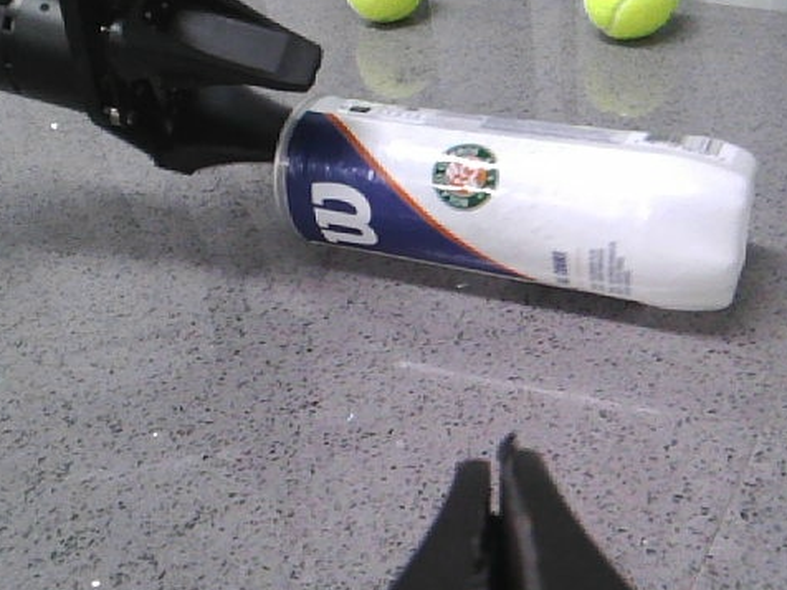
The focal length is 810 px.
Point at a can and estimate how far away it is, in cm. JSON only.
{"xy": [620, 214], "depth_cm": 32.5}
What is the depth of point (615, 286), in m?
0.34
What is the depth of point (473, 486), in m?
0.10
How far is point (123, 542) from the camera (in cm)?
29.1
